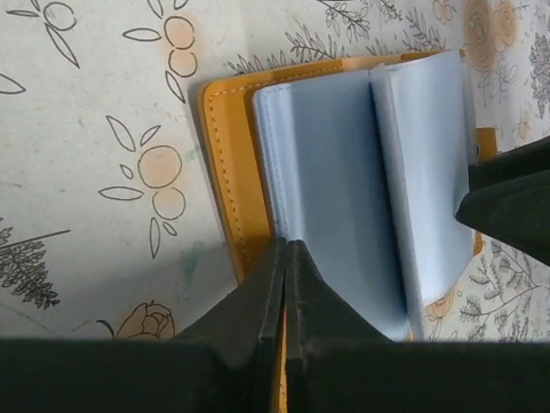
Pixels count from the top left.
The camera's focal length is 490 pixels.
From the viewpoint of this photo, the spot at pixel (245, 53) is 0.147 metres away.
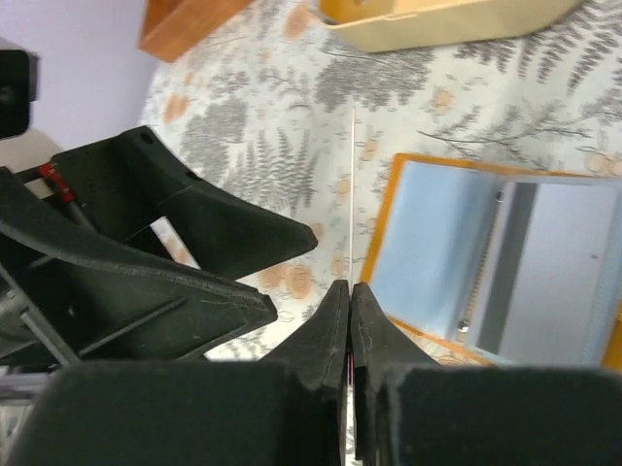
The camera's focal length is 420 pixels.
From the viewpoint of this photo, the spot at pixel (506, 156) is 0.221 metres away.
